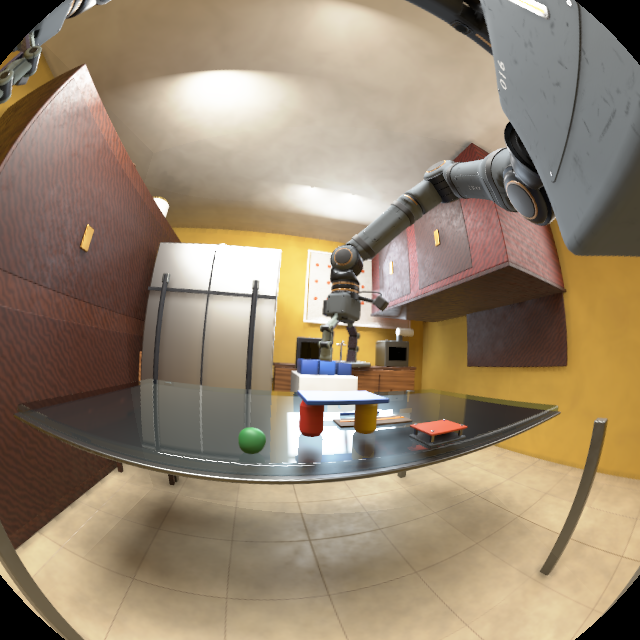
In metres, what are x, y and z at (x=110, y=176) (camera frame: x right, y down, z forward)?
(-1.312, -0.899, 0.956)

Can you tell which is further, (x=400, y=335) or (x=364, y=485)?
(x=400, y=335)

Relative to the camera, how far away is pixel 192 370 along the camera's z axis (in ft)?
5.63

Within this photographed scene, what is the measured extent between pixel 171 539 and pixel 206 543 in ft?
0.60

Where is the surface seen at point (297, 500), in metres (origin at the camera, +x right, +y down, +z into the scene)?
(-0.150, 1.201, 1.331)

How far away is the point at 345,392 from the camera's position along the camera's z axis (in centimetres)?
71.8

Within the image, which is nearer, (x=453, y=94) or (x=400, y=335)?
(x=453, y=94)

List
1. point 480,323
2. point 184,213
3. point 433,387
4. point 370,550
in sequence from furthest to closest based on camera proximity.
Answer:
point 433,387 → point 184,213 → point 480,323 → point 370,550

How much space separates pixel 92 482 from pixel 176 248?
1919 millimetres

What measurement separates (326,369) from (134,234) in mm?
2044

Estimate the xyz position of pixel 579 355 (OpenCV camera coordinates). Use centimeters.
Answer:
(220.3, 30.1, 124.0)

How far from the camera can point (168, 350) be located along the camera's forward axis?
1.69 metres

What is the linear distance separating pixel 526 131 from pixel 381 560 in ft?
4.76

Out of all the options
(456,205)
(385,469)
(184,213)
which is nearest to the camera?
(385,469)

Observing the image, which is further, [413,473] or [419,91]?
[413,473]

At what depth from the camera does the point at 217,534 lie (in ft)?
2.81

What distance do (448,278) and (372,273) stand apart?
1.57 metres

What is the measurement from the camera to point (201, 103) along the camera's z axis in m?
1.16

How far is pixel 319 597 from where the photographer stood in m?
0.52

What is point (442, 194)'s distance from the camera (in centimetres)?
47.1

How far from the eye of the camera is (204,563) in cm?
61.8

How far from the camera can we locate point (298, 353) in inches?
104.90

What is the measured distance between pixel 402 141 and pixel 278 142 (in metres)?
1.03
